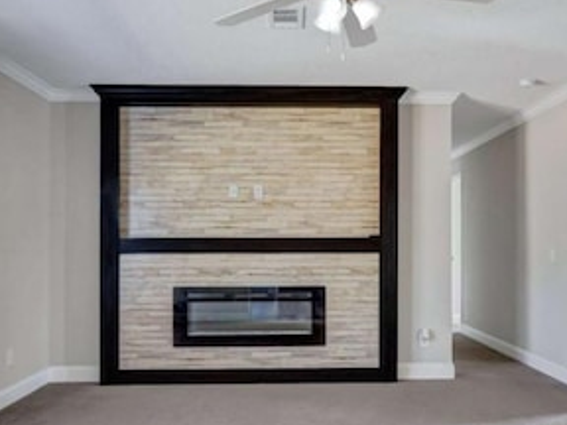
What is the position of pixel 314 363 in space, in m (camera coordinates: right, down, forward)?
(0.27, 1.29, 4.66)

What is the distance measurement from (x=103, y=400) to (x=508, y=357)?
158 inches

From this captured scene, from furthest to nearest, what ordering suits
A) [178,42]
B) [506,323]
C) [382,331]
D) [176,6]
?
[506,323] > [382,331] > [178,42] > [176,6]

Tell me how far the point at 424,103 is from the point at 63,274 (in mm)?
3473

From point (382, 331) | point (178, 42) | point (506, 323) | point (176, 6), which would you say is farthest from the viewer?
point (506, 323)

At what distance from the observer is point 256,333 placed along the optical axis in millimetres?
4705

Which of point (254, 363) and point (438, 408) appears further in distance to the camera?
point (254, 363)

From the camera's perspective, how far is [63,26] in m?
3.45

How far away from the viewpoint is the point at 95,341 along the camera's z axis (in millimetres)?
4853

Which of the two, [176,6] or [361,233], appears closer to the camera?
[176,6]

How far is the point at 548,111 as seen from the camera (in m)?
4.99

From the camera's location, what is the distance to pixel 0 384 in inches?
159

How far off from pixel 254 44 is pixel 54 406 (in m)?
2.93

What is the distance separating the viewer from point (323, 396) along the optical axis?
4.19m

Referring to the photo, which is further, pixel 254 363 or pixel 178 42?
pixel 254 363

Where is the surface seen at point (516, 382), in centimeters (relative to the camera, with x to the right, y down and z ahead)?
(201, 146, 456)

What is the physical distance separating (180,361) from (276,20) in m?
2.87

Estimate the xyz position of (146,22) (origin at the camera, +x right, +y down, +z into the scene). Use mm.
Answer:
(-786, -1096, 3357)

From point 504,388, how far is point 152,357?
2942 mm

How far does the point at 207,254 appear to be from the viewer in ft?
15.5

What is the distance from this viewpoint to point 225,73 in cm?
435

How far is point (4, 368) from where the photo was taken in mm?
4099

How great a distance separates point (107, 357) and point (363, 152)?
2767 mm
